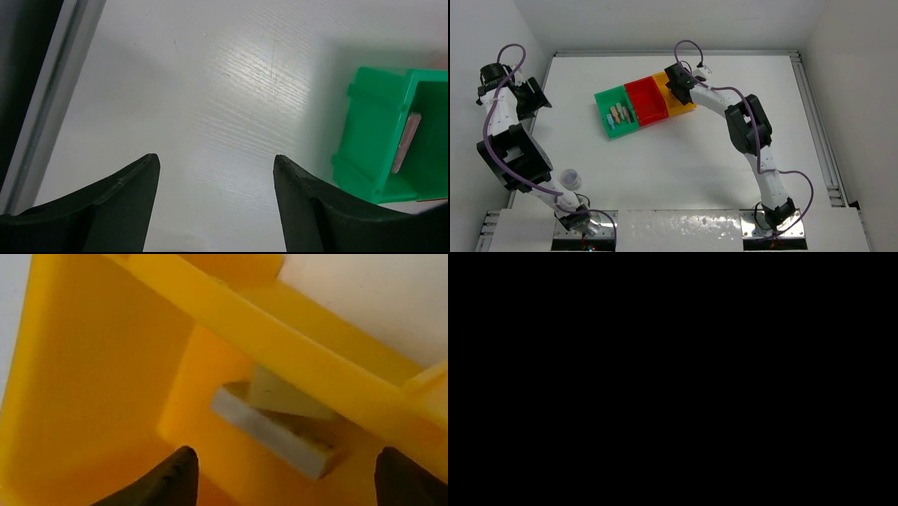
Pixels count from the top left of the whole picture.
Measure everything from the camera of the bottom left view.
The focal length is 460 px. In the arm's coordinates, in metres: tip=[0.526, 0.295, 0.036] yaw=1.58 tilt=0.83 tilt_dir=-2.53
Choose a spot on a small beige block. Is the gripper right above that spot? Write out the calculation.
Small beige block: at (276, 432)
Spot straight below the gripper: (344, 426)
Gap right in the picture ≈ -0.021 m
Gap up in the picture ≈ -0.001 m
Picture right, in the arm's axes = (cos(yaw), sin(yaw)) = (cos(1.58), sin(1.58)) = (-0.009, 1.000)
Picture up, in the arm's axes = (-sin(yaw), cos(yaw)) = (-1.000, -0.009)
Move = gap right × picture right + gap up × picture up = -0.021 × (-0.009, 1.000) + (-0.001) × (-1.000, -0.009) = (0.001, -0.021) m
Target = tip + move = (0.526, 0.295) + (0.001, -0.021) = (0.527, 0.274) m
Distance to move = √(0.001² + (-0.021)²) = 0.021 m
Lined up (within 0.02 m)? 0.021 ≥ 0.02, so no
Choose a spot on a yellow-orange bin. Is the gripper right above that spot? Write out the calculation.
Yellow-orange bin: at (88, 370)
Spot straight below the gripper: (344, 426)
Gap right in the picture ≈ -0.076 m
Gap up in the picture ≈ 0.025 m
Picture right, in the arm's axes = (cos(yaw), sin(yaw)) = (cos(1.58), sin(1.58)) = (-0.009, 1.000)
Picture up, in the arm's axes = (-sin(yaw), cos(yaw)) = (-1.000, -0.009)
Move = gap right × picture right + gap up × picture up = -0.076 × (-0.009, 1.000) + 0.025 × (-1.000, -0.009) = (-0.024, -0.076) m
Target = tip + move = (0.526, 0.295) + (-0.024, -0.076) = (0.502, 0.219) m
Distance to move = √((-0.024)² + (-0.076)²) = 0.080 m
Lined up (within 0.02 m)? 0.080 ≥ 0.02, so no
